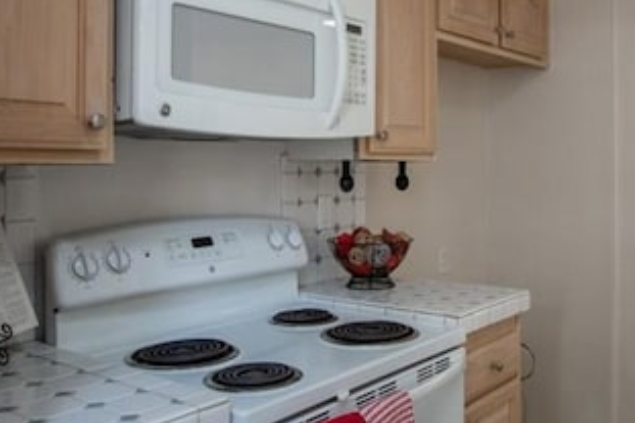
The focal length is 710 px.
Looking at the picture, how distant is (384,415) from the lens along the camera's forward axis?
1.51 m

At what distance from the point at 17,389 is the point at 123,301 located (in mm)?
420

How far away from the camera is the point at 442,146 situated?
2966 mm

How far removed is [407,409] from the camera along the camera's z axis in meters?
1.57

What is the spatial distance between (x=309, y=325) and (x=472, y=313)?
44 cm

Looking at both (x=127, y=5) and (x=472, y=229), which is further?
(x=472, y=229)

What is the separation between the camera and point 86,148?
4.71 feet

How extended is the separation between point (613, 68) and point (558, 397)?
1460 mm

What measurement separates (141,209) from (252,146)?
419 mm

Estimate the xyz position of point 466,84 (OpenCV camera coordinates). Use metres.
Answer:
(0.67, -0.57, 3.10)

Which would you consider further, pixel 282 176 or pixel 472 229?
pixel 472 229

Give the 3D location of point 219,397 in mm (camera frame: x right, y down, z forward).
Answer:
(-164, 320, 1290)

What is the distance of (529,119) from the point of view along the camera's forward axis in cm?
311

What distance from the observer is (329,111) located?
1847mm

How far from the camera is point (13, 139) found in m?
1.32

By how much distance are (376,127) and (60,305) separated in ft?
3.11

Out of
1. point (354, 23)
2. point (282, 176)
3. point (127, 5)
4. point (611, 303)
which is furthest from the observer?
point (611, 303)

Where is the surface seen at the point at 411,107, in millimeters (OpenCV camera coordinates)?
(295, -326, 2186)

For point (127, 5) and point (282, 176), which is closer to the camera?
point (127, 5)

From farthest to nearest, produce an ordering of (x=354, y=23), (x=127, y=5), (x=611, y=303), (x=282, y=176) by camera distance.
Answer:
(x=611, y=303) → (x=282, y=176) → (x=354, y=23) → (x=127, y=5)

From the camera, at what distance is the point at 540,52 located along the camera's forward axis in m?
2.94

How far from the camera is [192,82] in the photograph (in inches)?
60.6

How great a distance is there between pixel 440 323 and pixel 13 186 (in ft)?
3.51
